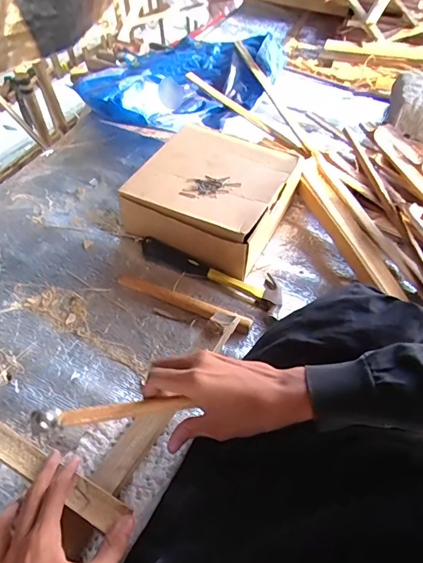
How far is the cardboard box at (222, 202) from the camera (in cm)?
81.0
